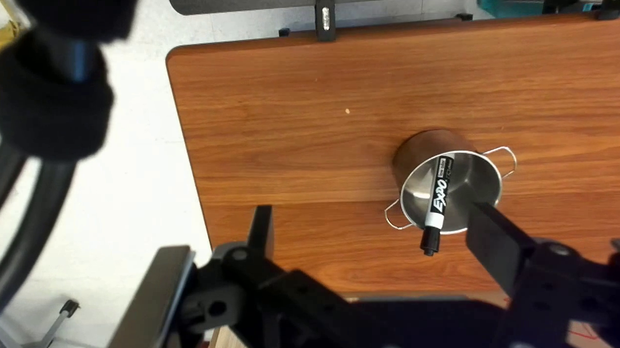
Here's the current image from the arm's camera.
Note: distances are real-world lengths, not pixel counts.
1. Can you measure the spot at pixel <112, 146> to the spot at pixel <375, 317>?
1437 millimetres
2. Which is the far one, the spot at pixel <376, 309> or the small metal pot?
the small metal pot
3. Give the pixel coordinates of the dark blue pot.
I can't find the dark blue pot in this picture.
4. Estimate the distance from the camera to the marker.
380 millimetres
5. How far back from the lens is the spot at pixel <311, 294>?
88 millimetres
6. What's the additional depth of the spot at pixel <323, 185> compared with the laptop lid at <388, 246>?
I can't tell, because I don't see any laptop lid.
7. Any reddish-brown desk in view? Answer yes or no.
yes
